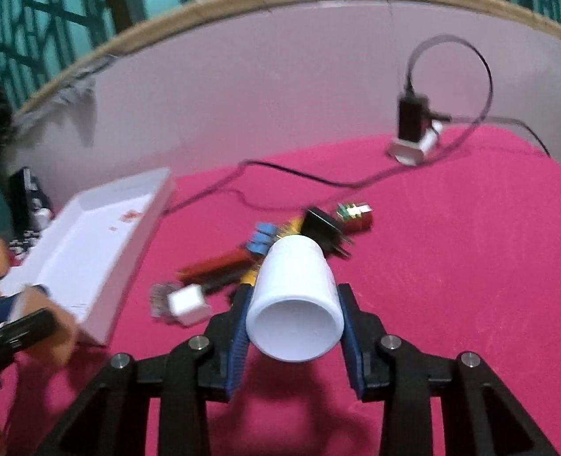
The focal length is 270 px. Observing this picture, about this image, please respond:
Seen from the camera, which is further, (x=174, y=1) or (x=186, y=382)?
(x=174, y=1)

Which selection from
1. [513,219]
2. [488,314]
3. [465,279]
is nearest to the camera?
[488,314]

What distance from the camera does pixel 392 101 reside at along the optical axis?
40.5 centimetres

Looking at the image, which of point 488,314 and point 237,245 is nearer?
point 488,314

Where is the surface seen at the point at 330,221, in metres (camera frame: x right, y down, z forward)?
(0.046, -0.006, 0.250)

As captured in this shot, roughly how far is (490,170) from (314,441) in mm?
382

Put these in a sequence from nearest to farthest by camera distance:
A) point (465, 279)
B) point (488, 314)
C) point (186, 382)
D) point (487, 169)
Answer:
point (186, 382), point (488, 314), point (465, 279), point (487, 169)

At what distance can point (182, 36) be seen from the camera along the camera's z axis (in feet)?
1.072

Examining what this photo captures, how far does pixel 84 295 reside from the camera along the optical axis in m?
0.290

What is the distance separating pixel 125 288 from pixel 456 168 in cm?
44.5

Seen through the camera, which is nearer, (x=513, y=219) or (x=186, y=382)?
(x=186, y=382)

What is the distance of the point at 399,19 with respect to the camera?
309 mm

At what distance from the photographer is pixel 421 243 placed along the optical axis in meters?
0.245

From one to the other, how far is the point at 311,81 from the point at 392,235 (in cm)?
27.9

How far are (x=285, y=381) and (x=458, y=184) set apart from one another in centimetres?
29.9

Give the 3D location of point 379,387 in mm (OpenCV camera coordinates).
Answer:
(27, 46, 64)

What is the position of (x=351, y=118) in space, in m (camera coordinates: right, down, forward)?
(0.120, -0.186, 0.426)

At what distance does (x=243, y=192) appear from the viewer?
1.261 feet

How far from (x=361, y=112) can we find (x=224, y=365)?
0.446 m

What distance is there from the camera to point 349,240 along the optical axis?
0.265 m

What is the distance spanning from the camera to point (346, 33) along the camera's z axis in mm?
333

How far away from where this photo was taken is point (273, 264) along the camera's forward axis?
0.122 m

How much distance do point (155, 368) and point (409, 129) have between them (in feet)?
1.280
